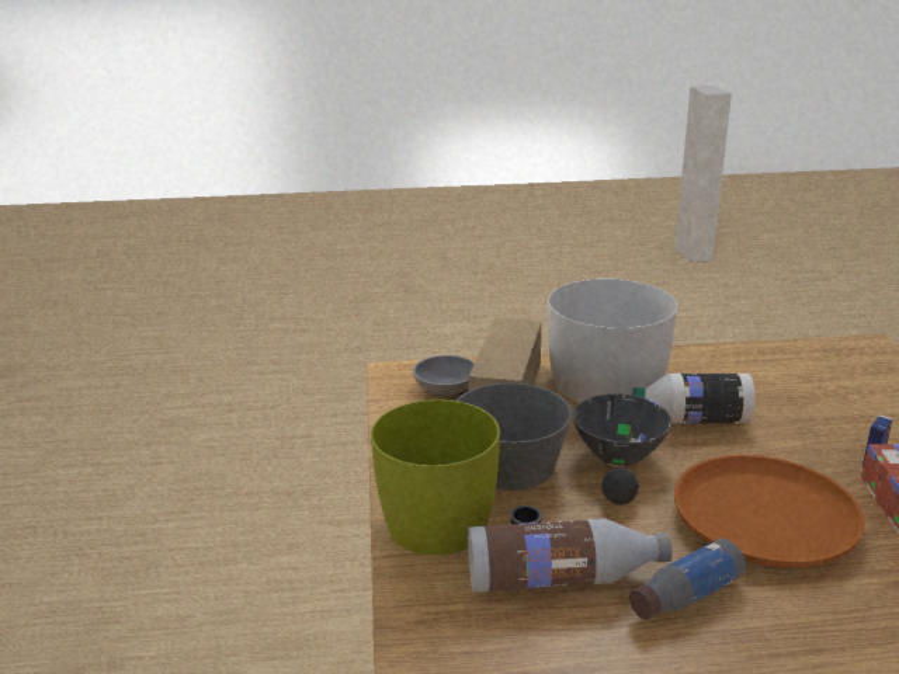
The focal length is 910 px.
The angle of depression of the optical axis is 25°.
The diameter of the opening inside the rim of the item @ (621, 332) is 0.178 m.
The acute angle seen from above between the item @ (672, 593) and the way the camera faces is 58°.
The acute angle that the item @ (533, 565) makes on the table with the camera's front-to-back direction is 86°.
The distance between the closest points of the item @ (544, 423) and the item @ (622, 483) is 0.063 m.
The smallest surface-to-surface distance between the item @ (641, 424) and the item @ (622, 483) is 0.026 m.
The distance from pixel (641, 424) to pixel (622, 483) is 0.154 m.
